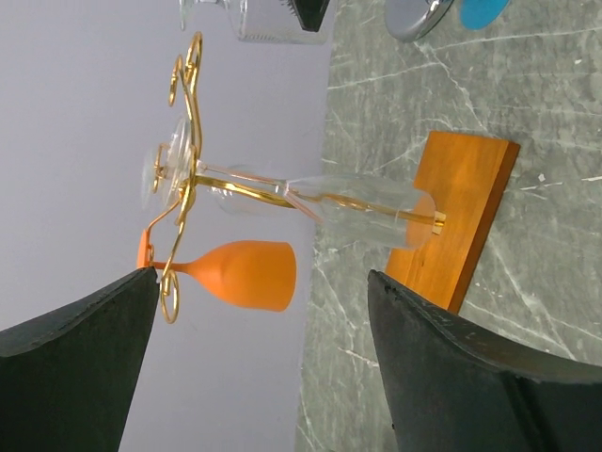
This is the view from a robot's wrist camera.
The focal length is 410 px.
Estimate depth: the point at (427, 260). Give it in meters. 0.502 meters
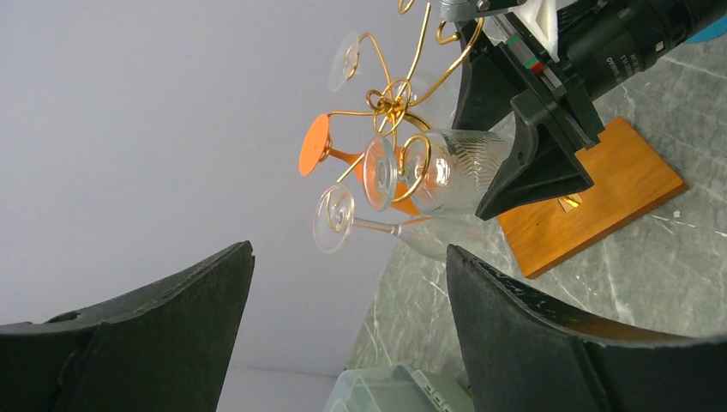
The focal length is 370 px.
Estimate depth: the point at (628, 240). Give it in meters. 0.438 meters
